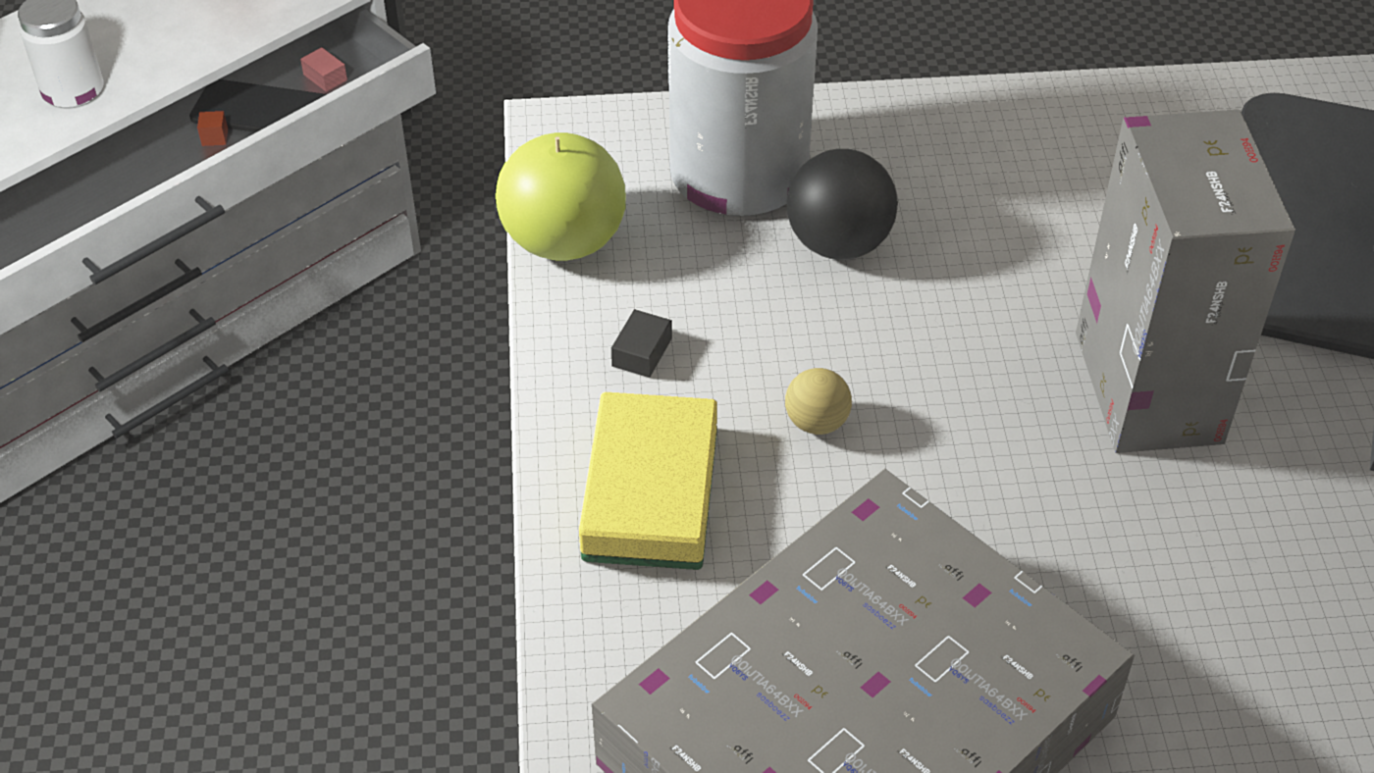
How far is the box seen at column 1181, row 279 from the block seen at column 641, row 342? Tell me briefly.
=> About 12.1 inches apart.
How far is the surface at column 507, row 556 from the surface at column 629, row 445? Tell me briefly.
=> About 45.1 inches apart.
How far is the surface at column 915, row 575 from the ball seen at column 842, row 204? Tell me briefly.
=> About 10.5 inches apart.
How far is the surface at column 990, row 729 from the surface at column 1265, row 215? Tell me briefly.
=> About 11.5 inches apart.
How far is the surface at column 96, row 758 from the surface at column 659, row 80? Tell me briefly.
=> About 49.1 inches apart.
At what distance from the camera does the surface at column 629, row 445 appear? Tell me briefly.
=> 40.0 inches or so.
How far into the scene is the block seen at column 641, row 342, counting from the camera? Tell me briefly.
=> Roughly 42.5 inches from the viewpoint.
